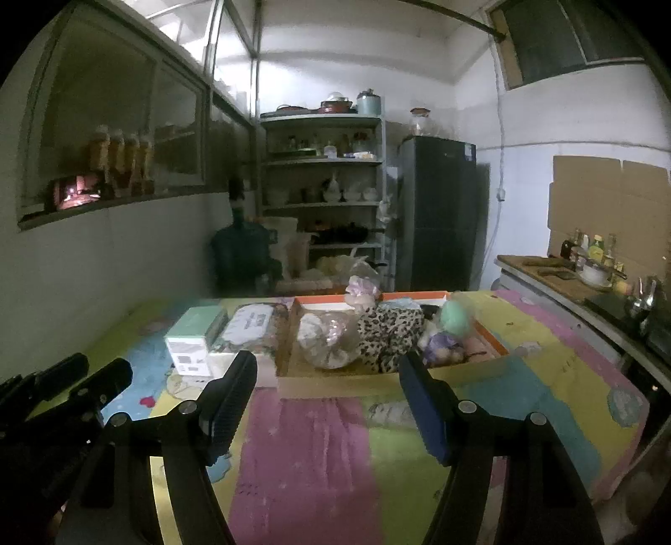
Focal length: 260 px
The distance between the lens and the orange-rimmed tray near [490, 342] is 319 millimetres.
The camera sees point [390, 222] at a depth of 2151 millimetres.
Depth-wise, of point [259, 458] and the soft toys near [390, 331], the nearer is point [259, 458].
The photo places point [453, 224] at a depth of 1896 millimetres.
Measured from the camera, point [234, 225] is 1052 millimetres away.
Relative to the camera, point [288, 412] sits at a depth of 257 millimetres.
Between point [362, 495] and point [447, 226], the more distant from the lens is point [447, 226].
